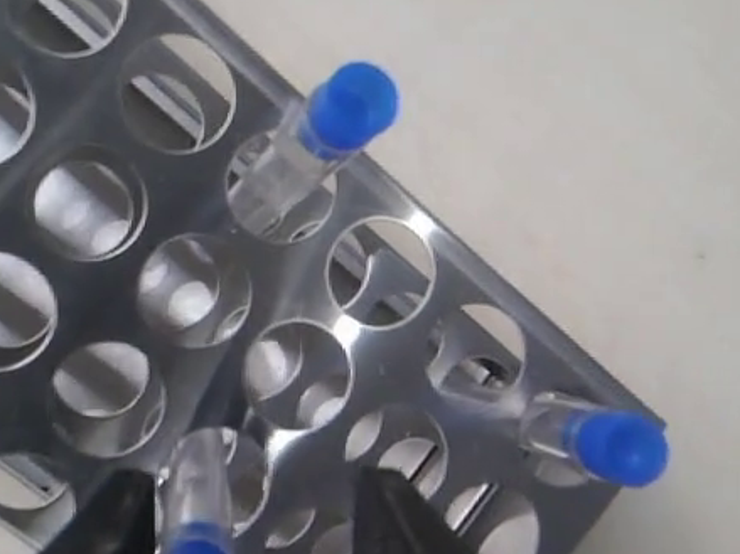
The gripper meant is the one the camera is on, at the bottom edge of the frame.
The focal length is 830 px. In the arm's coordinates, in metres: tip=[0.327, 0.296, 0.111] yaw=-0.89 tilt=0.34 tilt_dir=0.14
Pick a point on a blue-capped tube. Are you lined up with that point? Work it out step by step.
Blue-capped tube: at (619, 447)
Where the gripper would land: (222, 463)
Offset right in the picture ≈ 0.065 m
Offset up in the picture ≈ 0.008 m
Picture right, in the arm's axes = (cos(yaw), sin(yaw)) = (cos(-0.89), sin(-0.89)) = (0.629, -0.777)
Picture up, in the arm's axes = (-sin(yaw), cos(yaw)) = (0.777, 0.629)
Move = offset right · picture right + offset up · picture up = 0.065 · (0.629, -0.777) + 0.008 · (0.777, 0.629) = (0.047, -0.045) m
New position = tip + move = (0.327, 0.296) + (0.047, -0.045) = (0.374, 0.251) m
Length of the move = √(0.047² + (-0.045)²) = 0.065 m
Lined up (within 0.02 m)? 0.065 ≥ 0.02, so no
